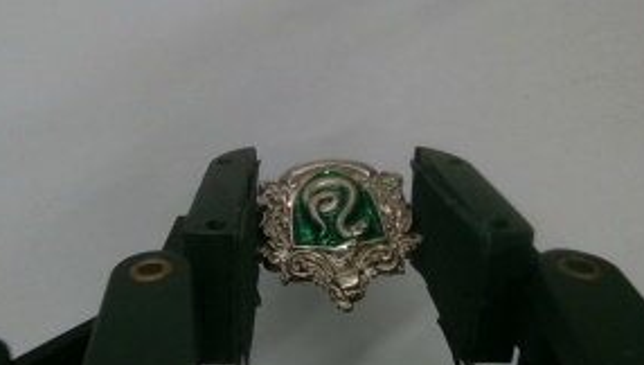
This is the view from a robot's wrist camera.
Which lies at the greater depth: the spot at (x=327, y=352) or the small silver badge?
spot at (x=327, y=352)
